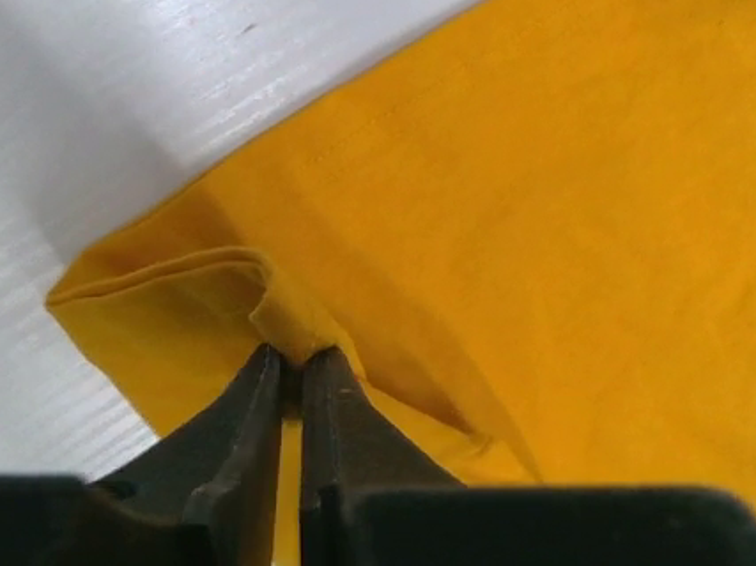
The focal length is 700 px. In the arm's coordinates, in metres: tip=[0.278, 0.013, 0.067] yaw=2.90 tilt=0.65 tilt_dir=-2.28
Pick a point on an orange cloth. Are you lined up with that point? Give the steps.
Orange cloth: at (586, 229)
Going straight down, the gripper lands at: (258, 306)
Gap right in the image ≈ 0.112 m
Gap up in the image ≈ 0.009 m
Image right, in the arm's axes = (cos(yaw), sin(yaw)) = (cos(2.90), sin(2.90)) = (-0.971, 0.239)
Image up, in the arm's axes = (-sin(yaw), cos(yaw)) = (-0.239, -0.971)
Move = gap right × image right + gap up × image up = 0.112 × (-0.971, 0.239) + 0.009 × (-0.239, -0.971) = (-0.111, 0.018) m
Goal = tip + move = (0.278, 0.013) + (-0.111, 0.018) = (0.167, 0.031) m
Distance to move = √((-0.111)² + 0.018²) = 0.112 m
Lined up (within 0.02 m)? 0.112 ≥ 0.02, so no
